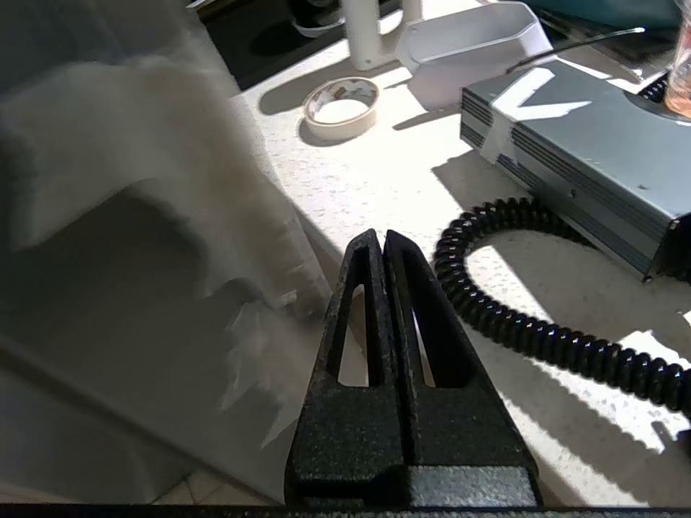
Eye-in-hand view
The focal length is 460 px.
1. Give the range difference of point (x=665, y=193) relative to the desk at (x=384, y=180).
-16.0 centimetres
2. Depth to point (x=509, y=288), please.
33.3 centimetres
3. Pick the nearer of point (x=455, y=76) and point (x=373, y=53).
Point (x=455, y=76)
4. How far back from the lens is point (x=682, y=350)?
28.5 centimetres
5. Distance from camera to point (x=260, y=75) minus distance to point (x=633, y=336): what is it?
29.3 centimetres
